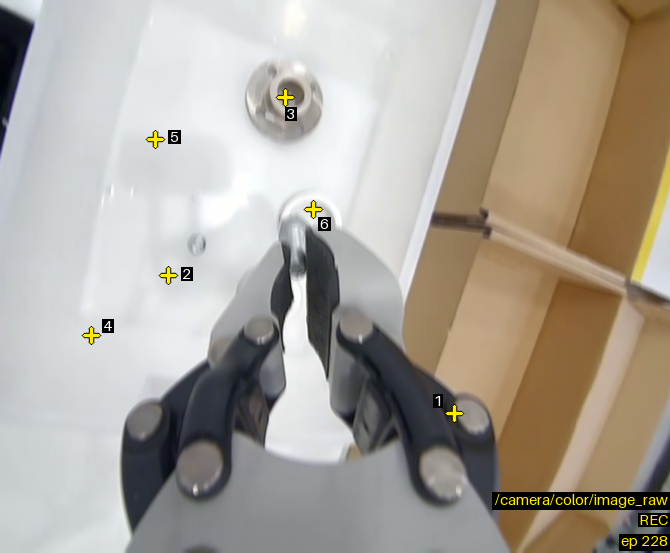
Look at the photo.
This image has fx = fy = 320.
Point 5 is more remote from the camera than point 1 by 13.0 centimeters.
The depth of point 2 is 22.8 centimeters.
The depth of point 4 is 22.1 centimeters.
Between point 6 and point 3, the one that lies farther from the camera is point 6.
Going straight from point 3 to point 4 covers 21.4 centimeters.
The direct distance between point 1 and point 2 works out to 21.6 centimeters.
